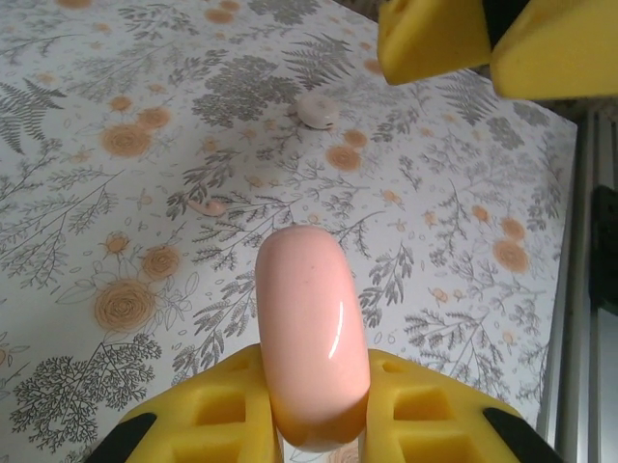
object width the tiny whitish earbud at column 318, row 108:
5.5 cm
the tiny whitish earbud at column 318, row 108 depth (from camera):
43.1 cm
